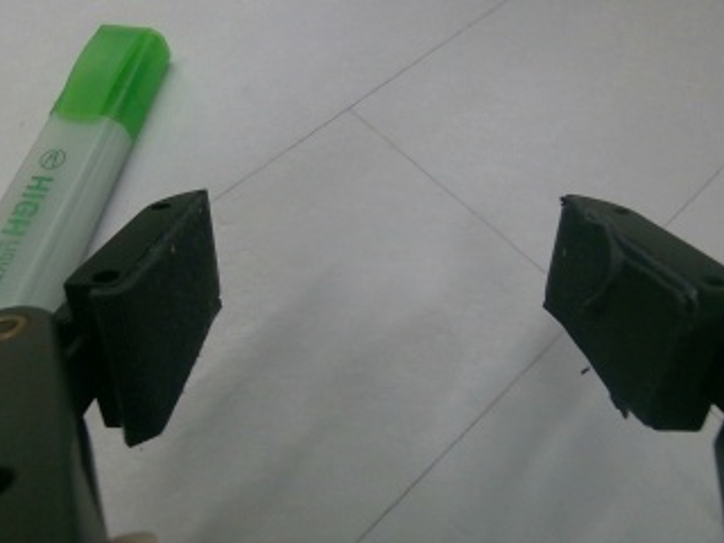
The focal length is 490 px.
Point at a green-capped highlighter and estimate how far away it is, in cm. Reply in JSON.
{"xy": [26, 254], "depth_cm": 12.2}
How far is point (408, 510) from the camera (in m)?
0.107
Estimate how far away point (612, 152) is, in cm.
14.7
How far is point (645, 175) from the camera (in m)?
0.143
